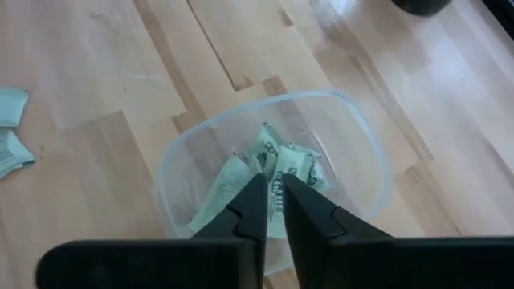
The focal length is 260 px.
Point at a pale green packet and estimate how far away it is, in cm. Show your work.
Position in the image: (233, 179)
Endpoints: (190, 228), (244, 163)
Apparent size = sqrt((244 - 190)**2 + (228 - 163)**2) = 85 px
Physical size ~ 5.9 cm
Depth = focal length * physical size / apparent size = 260 * 5.9 / 85 = 18.0 cm
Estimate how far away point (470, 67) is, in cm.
29.2
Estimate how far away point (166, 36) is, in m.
0.221
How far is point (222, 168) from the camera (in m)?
0.191
